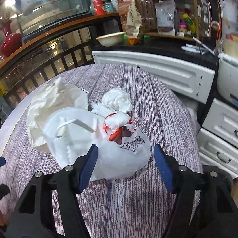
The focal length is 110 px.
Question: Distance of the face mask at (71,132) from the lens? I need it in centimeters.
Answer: Roughly 11.9 centimeters

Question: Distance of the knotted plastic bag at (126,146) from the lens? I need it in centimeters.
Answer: Roughly 11.5 centimeters

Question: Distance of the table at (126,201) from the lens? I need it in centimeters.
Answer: Roughly 11.2 centimeters

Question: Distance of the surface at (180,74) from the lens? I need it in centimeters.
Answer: Roughly 37.1 centimeters

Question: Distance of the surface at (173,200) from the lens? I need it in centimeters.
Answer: Roughly 9.9 centimeters

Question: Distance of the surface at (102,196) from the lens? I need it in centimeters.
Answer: Roughly 12.2 centimeters

